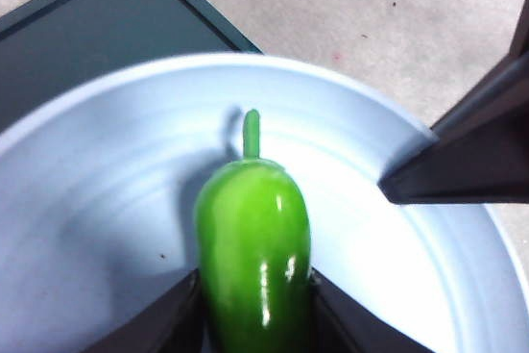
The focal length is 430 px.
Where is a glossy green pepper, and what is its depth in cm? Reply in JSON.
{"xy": [251, 214], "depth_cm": 10.9}
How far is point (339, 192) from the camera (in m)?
0.164
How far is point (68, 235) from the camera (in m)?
0.137
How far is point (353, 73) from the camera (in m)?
0.355
